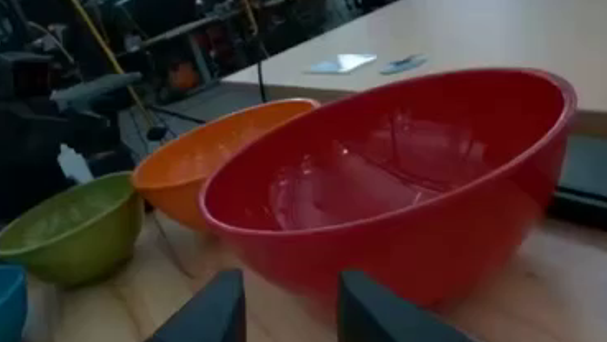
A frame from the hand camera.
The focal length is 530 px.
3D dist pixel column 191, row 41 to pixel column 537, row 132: 192.9 inches
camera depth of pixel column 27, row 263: 20.5 inches
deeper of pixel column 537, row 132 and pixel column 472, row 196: Pixel column 537, row 132
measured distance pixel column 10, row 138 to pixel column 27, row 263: 5.2 inches
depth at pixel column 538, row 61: 26.5 inches
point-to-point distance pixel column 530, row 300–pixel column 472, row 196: 4.4 inches
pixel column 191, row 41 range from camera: 195.7 inches
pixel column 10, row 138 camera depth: 20.7 inches
